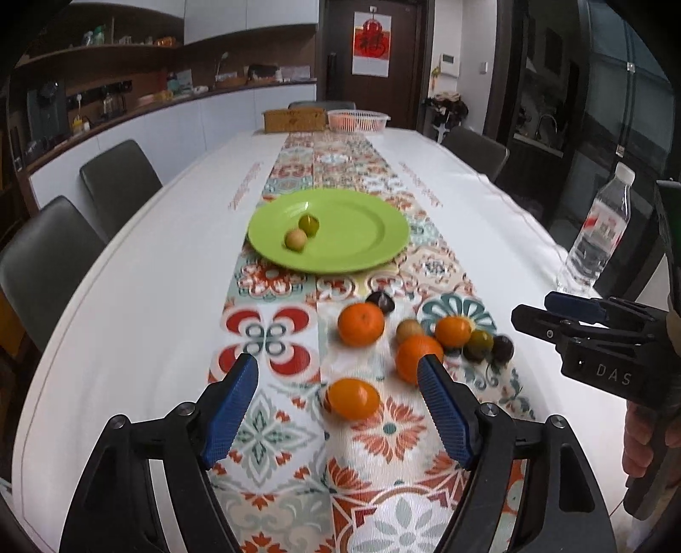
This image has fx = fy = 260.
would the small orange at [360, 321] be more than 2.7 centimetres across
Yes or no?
yes

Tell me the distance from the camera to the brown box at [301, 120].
It's roughly 89.7 centimetres from the lens.

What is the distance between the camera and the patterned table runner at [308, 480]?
That's 14.8 centimetres.

